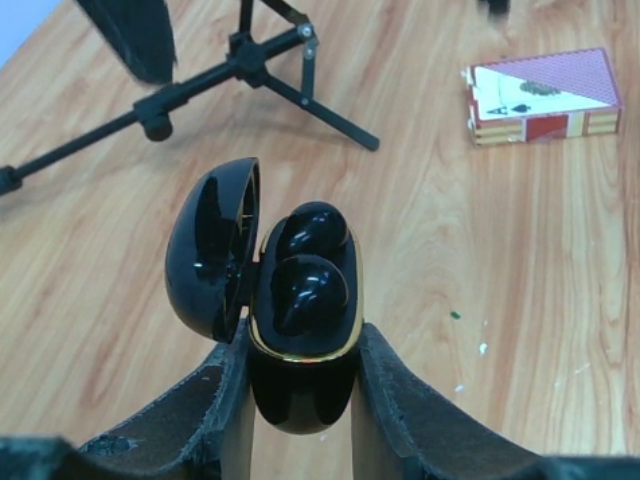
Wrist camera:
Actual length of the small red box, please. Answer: Roughly 0.092 m.
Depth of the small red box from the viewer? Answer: Roughly 0.381 m.
